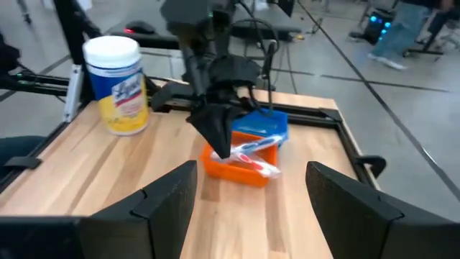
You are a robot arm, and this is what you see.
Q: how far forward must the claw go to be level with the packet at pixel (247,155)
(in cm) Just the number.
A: 33.9
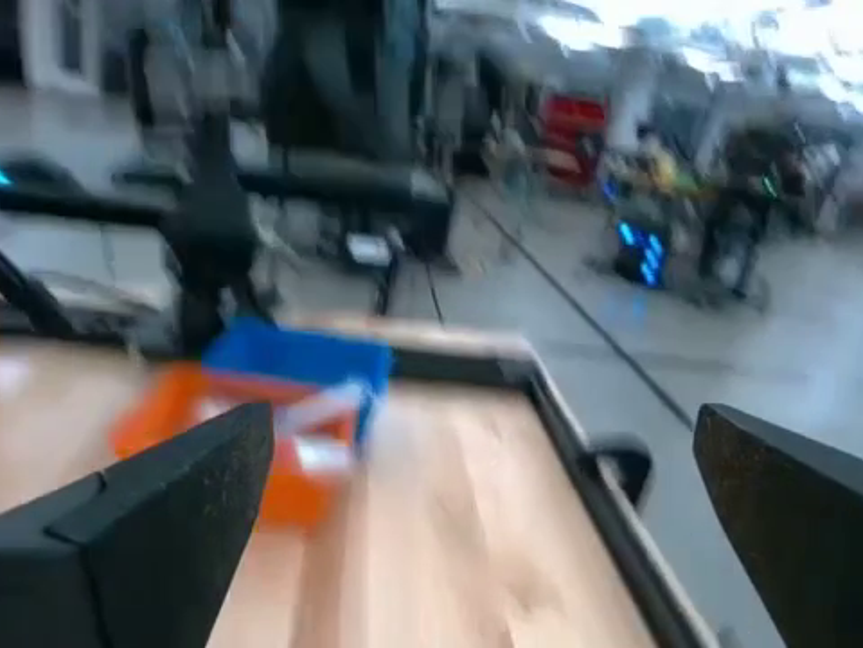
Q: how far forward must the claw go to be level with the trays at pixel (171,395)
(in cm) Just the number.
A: 31.0
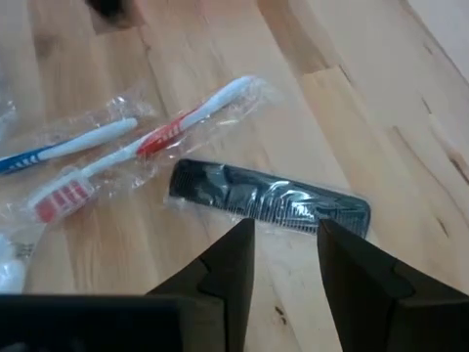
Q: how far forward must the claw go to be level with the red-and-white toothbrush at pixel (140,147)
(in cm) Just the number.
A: 10.5
